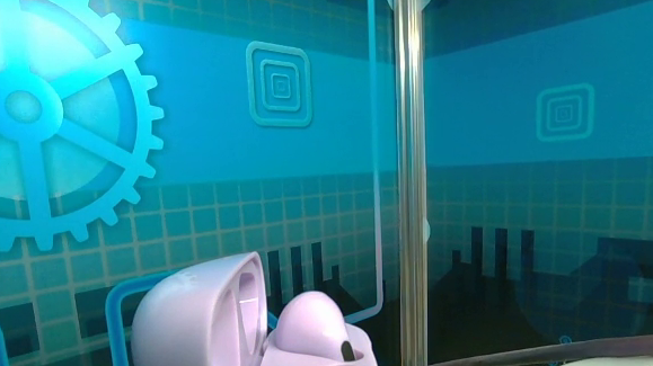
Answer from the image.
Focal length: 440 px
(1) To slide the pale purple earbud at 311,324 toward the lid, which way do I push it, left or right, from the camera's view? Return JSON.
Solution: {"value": "left"}
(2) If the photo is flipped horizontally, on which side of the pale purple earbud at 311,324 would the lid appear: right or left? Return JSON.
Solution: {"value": "right"}
